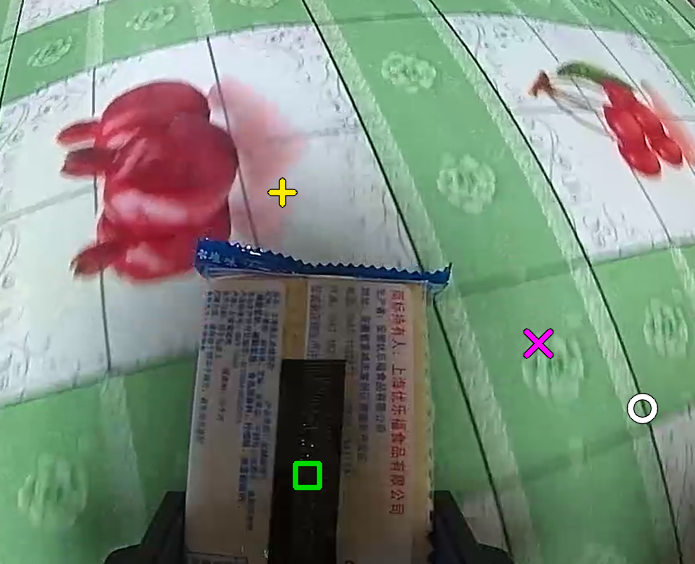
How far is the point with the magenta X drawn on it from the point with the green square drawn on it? roughly 8.5 cm
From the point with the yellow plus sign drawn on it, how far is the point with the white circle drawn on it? roughly 13.5 cm
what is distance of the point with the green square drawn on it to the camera roughly 9.8 cm
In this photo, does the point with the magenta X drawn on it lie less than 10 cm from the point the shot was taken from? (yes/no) no
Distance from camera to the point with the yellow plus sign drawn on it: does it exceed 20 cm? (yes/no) no
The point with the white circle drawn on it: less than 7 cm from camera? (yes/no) no
